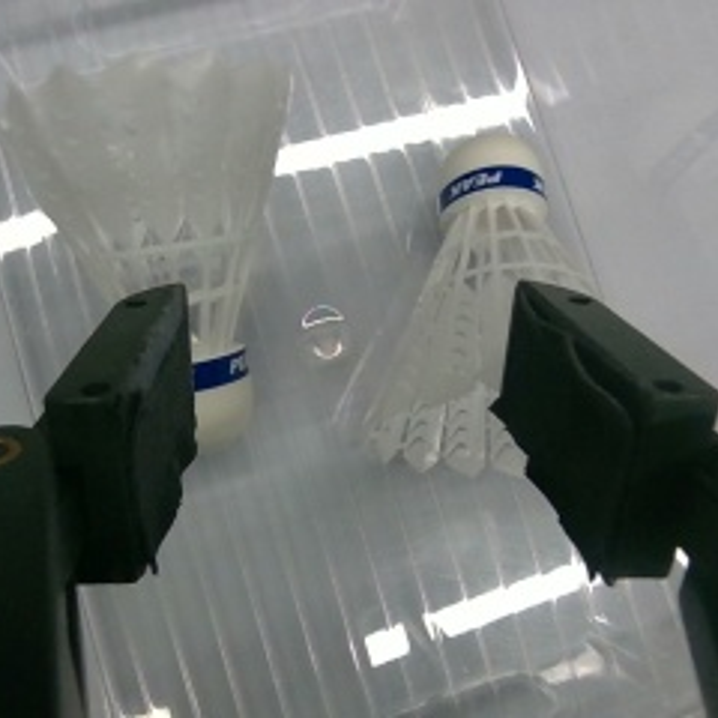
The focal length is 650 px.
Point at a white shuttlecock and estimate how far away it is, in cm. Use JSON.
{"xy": [429, 423], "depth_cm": 16.3}
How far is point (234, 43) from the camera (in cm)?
17.6
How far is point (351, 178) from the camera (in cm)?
17.5
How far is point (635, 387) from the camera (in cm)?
7.6
